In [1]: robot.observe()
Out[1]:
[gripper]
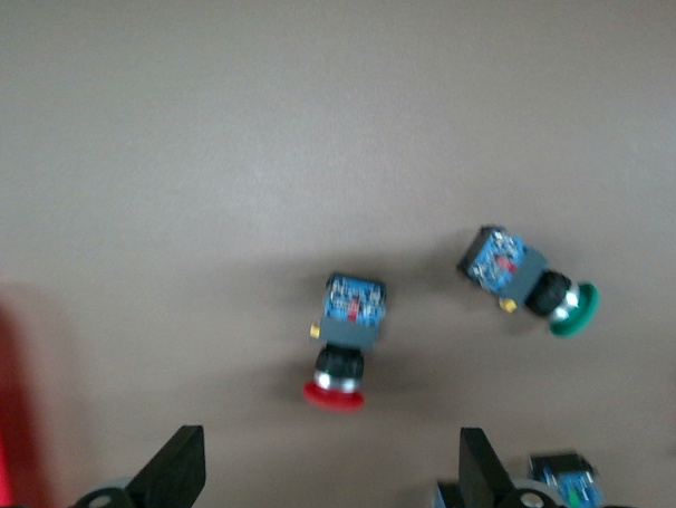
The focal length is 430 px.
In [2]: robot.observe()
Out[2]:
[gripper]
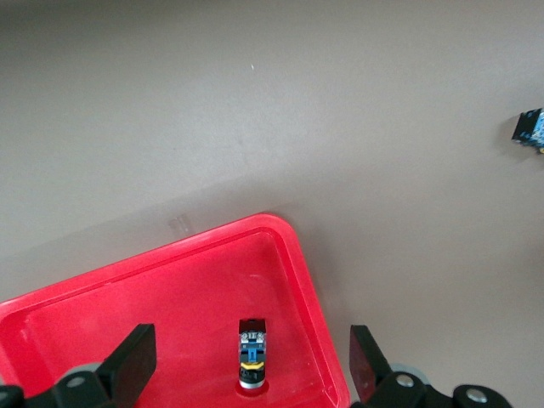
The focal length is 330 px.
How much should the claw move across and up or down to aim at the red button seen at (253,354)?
1.2 cm left; 10.8 cm down
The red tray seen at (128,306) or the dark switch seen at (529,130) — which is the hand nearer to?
The red tray
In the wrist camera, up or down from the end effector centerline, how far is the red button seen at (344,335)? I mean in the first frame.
1.8 cm up
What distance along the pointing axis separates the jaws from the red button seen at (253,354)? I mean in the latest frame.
17.4 cm
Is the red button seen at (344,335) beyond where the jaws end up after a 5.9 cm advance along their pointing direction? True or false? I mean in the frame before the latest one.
True
